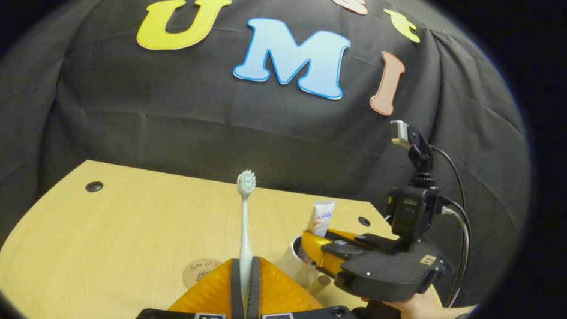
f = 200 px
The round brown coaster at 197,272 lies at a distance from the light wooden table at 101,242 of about 243 mm.
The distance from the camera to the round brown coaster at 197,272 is 298 mm.
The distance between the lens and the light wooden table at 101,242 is 241 mm.
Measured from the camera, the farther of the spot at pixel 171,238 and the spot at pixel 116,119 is the spot at pixel 116,119.
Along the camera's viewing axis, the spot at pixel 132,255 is 258 mm out.
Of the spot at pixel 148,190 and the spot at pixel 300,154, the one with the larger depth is the spot at pixel 300,154.
